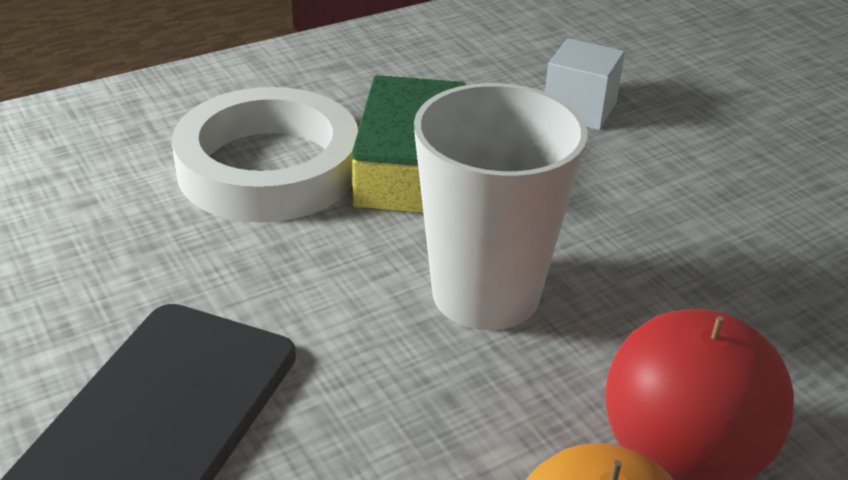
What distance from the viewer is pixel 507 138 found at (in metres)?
0.497

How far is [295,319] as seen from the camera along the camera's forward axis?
1.632ft

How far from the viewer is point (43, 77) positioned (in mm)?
2184

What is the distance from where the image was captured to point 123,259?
1.738ft

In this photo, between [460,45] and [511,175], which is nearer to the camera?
[511,175]

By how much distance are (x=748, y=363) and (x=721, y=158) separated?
0.258 metres

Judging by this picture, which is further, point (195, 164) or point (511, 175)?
point (195, 164)

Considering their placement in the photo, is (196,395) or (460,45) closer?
(196,395)

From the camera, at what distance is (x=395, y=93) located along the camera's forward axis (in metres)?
0.596

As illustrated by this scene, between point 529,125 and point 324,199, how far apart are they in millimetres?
134

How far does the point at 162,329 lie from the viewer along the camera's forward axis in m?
0.477

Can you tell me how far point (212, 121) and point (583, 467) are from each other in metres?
0.338

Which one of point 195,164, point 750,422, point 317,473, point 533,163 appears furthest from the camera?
point 195,164

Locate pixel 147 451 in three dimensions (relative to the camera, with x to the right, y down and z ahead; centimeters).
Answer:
(-11.4, 8.7, 42.0)

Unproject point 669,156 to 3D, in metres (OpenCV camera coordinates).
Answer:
(0.149, -0.051, 0.621)

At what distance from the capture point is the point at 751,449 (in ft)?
1.263

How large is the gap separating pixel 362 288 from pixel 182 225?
11.1 cm

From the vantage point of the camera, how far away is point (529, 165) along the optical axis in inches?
19.63

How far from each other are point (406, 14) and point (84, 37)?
5.803ft

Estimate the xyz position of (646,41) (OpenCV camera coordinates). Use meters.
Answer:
(0.161, -0.144, 0.740)

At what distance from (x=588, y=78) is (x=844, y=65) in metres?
0.219

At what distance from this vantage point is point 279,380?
460 millimetres

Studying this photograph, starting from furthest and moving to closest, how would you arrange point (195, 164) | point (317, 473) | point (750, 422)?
point (195, 164), point (317, 473), point (750, 422)
